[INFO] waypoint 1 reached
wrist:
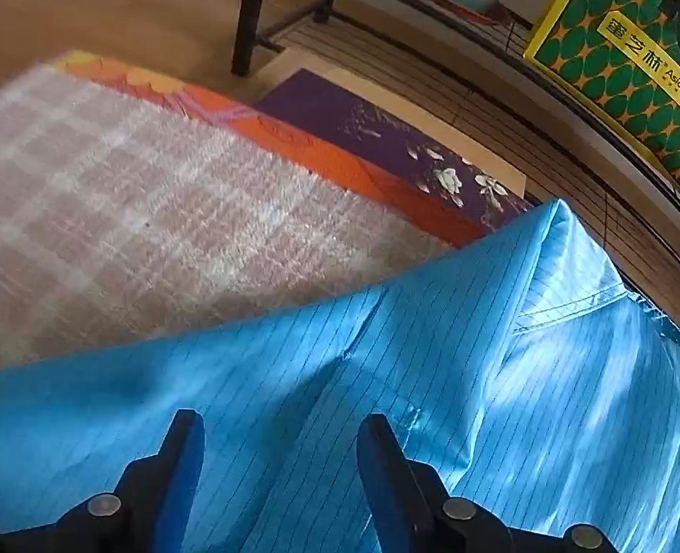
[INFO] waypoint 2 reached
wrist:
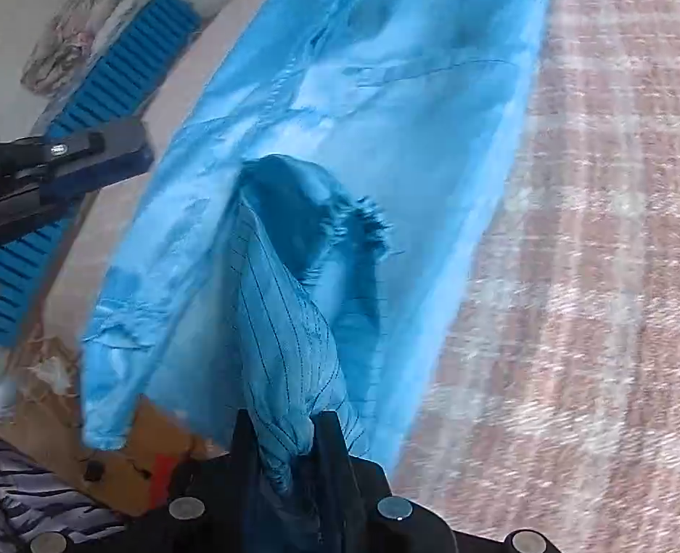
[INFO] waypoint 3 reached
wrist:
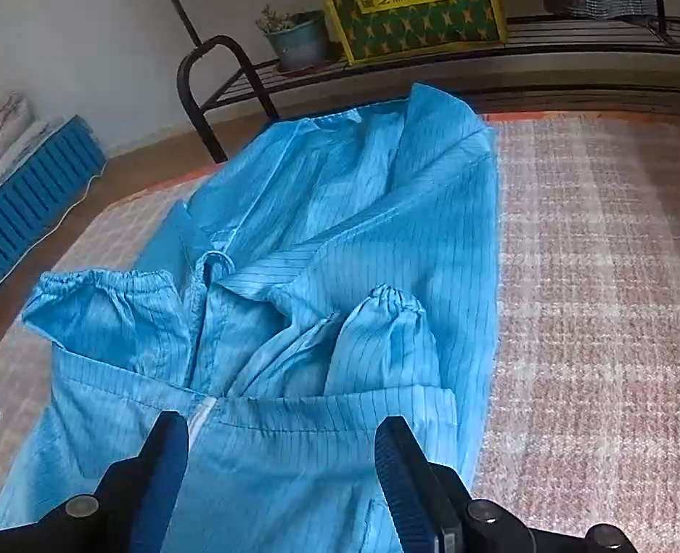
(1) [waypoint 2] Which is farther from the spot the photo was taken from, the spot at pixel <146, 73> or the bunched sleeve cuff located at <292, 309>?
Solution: The spot at pixel <146, 73>
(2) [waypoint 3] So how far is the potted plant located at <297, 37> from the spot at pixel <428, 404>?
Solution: 92.4 centimetres
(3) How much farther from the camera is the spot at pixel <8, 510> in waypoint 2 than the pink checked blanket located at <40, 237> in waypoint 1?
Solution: 11.2 centimetres
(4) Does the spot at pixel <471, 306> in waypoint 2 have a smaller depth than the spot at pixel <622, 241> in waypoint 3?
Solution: Yes
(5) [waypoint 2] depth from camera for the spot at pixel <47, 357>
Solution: 107.1 centimetres
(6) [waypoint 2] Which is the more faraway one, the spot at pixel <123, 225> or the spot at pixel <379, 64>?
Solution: The spot at pixel <123, 225>
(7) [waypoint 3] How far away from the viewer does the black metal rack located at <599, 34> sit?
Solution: 71.4 centimetres
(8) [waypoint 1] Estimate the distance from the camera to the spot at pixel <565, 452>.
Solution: 16.0 centimetres
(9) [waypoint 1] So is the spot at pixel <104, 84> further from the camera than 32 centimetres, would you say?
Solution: No
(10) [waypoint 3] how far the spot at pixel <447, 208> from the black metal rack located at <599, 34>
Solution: 78.8 centimetres
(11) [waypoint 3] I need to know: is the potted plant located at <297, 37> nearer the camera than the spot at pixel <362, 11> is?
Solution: No
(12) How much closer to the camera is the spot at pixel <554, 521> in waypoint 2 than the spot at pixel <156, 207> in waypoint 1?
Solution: 8.7 centimetres
